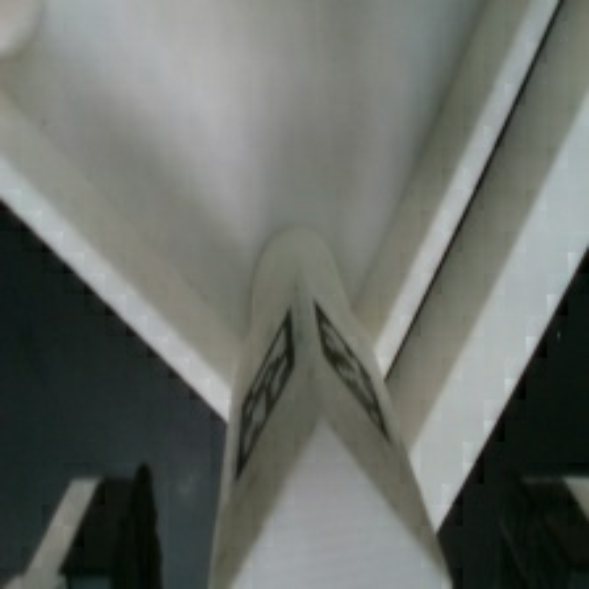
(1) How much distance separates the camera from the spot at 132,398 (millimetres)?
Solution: The camera is 160 millimetres from the spot at 132,398.
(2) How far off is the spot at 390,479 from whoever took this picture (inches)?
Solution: About 2.9 inches.
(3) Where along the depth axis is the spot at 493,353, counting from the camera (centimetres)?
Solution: It's 13.8 centimetres away.
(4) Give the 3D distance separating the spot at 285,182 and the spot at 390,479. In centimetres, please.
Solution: Somewhere around 8.6 centimetres.
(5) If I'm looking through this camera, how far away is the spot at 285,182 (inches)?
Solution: The spot at 285,182 sits about 5.8 inches away.
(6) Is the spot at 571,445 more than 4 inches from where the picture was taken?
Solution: yes
